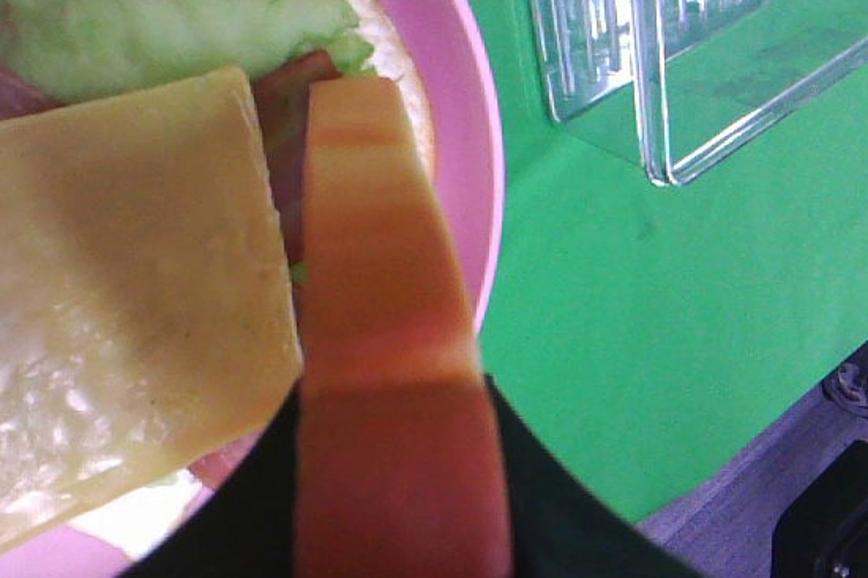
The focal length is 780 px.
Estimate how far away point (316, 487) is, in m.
0.074
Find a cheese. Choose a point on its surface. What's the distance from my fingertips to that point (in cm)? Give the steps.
Where the fingertips would meet: pixel (387, 429), depth ~ 12.1 cm
Cheese: pixel (92, 329), depth ~ 15.1 cm
Ahead = object depth - fingertip depth = 15.1 - 12.1 = 3.0 cm
Right of the fingertips ~ -5.7 cm
Down from the fingertips ~ -1.2 cm
Straight-line distance = sqrt(ahead**2 + right**2 + down**2) = sqrt(3.0**2 + (-5.7)**2 + (-1.2)**2) = 6.6 cm
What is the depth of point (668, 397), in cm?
35.2
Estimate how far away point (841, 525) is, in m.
0.435
